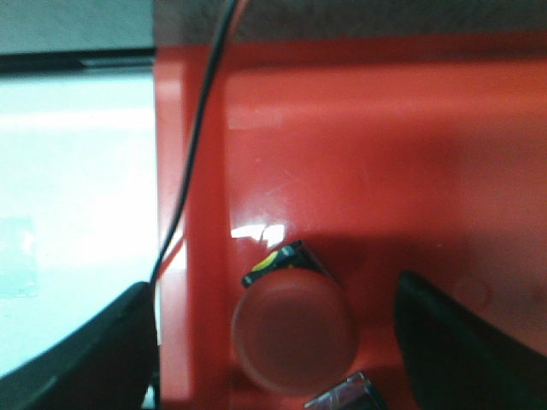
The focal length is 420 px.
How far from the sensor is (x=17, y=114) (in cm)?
21.4

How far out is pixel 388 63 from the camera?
19.3cm

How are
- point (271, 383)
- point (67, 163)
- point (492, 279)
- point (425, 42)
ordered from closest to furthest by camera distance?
1. point (271, 383)
2. point (425, 42)
3. point (492, 279)
4. point (67, 163)

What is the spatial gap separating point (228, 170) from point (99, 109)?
72 millimetres

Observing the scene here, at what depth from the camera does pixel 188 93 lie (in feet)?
0.578

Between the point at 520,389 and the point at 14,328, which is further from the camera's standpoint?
the point at 14,328

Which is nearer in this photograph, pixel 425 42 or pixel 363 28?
pixel 363 28

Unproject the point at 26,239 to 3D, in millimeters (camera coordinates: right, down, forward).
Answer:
(-123, 22, 213)

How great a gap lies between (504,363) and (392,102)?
0.474ft

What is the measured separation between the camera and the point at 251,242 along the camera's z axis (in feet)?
0.657

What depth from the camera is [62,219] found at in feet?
0.695

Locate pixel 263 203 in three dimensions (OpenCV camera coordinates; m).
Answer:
(-0.003, 0.004, 0.200)

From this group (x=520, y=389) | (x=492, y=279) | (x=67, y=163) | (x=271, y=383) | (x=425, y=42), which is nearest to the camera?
(x=520, y=389)

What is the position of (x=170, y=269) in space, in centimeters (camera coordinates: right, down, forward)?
(-4.1, 3.1, 17.3)

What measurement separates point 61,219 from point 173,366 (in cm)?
9.6

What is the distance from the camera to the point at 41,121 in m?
0.213

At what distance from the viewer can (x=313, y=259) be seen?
0.177m

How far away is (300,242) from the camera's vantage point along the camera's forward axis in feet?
0.596

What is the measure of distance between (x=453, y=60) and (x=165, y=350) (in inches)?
6.96

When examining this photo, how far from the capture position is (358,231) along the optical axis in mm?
196

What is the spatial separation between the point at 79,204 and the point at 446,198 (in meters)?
0.177

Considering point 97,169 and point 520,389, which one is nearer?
point 520,389

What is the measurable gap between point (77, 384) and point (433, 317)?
0.071 meters
